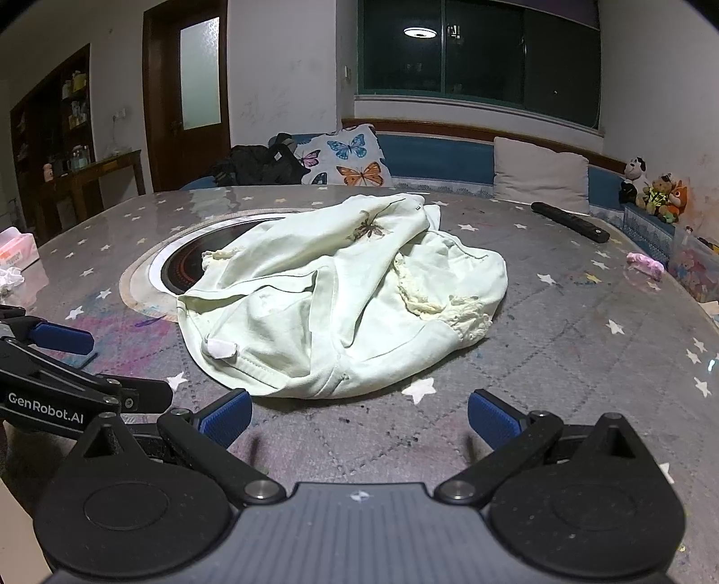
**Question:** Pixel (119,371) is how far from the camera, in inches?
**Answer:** 7.6 in.

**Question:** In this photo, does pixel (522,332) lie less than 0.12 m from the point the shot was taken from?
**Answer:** No.

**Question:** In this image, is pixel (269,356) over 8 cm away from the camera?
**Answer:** Yes.

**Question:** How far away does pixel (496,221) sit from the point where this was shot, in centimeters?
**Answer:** 46.7 cm.

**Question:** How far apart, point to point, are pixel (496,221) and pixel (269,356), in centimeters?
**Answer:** 41.4 cm.

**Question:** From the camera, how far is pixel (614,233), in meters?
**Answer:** 0.477 m.

